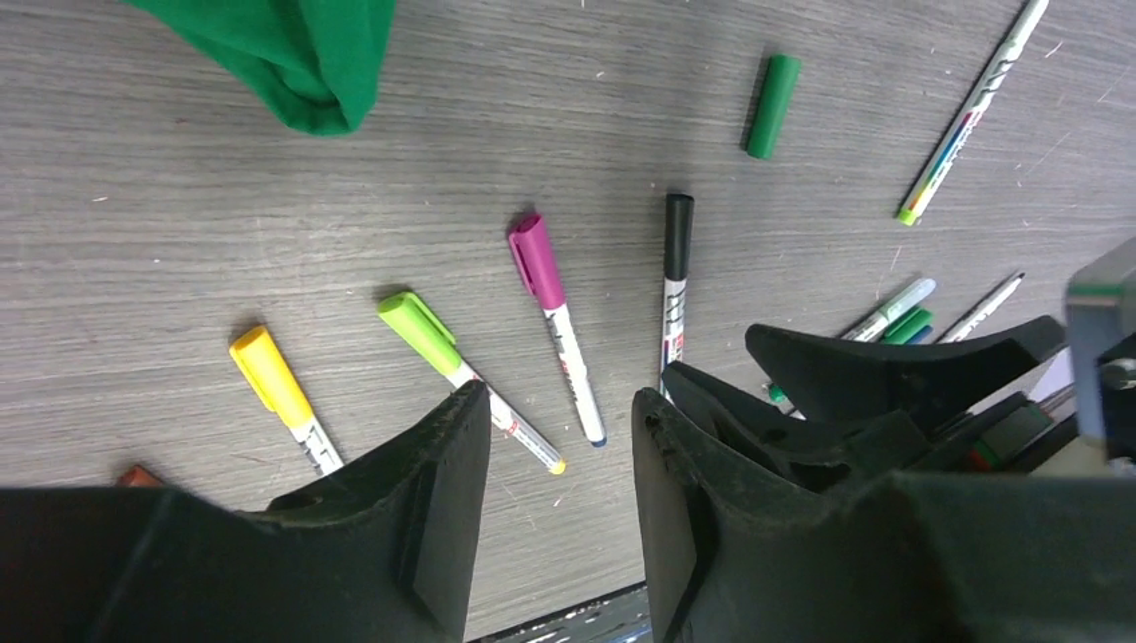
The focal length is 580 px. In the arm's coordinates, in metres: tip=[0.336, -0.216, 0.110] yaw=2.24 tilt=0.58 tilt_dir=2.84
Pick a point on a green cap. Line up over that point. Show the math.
Green cap: pixel (403, 311)
Spot straight below the gripper: (445, 257)
Offset right in the image ~ -0.020 m
Offset up in the image ~ -0.014 m
Image right, in the arm's axes = (cos(yaw), sin(yaw)) = (cos(2.24), sin(2.24)) = (-0.620, 0.784)
Image up, in the arm's axes = (-sin(yaw), cos(yaw)) = (-0.784, -0.620)
Move = offset right * image right + offset up * image up = -0.020 * (-0.620, 0.784) + (-0.014) * (-0.784, -0.620) = (0.023, -0.007) m
New position = tip + move = (0.336, -0.216) + (0.023, -0.007) = (0.359, -0.223) m
Distance to move = sqrt(0.023**2 + (-0.007)**2) = 0.024 m
Lined up before the move (within 0.02 m)? 0.024 >= 0.02, so no
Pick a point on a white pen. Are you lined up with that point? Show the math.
White pen: pixel (991, 298)
Spot straight below the gripper: (445, 257)
Offset right in the image ~ 0.420 m
Offset up in the image ~ -0.123 m
Image right, in the arm's axes = (cos(yaw), sin(yaw)) = (cos(2.24), sin(2.24)) = (-0.620, 0.784)
Image up, in the arm's axes = (-sin(yaw), cos(yaw)) = (-0.784, -0.620)
Move = offset right * image right + offset up * image up = 0.420 * (-0.620, 0.784) + (-0.123) * (-0.784, -0.620) = (-0.164, 0.406) m
New position = tip + move = (0.336, -0.216) + (-0.164, 0.406) = (0.172, 0.190) m
Distance to move = sqrt((-0.164)**2 + 0.406**2) = 0.438 m
Lined up (within 0.02 m)? 0.438 >= 0.02, so no
